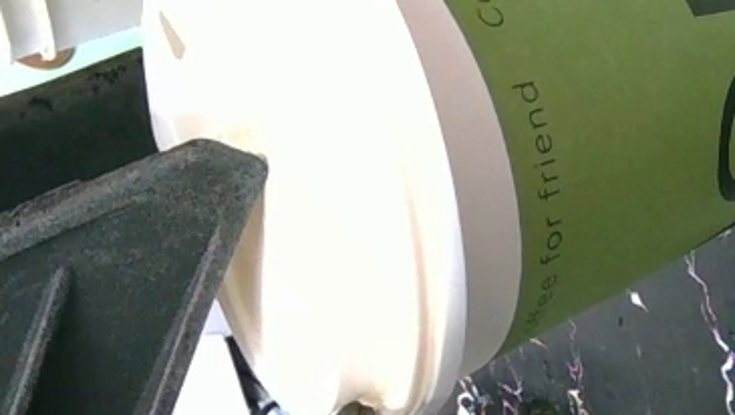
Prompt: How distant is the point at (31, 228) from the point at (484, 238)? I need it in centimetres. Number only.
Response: 7.3

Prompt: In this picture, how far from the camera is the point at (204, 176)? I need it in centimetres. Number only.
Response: 14.6

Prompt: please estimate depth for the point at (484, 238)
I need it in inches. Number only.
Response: 4.7

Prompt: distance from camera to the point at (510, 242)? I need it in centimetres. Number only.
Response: 12.2

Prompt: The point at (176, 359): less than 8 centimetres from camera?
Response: No.

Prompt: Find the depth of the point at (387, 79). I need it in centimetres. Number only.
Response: 11.9

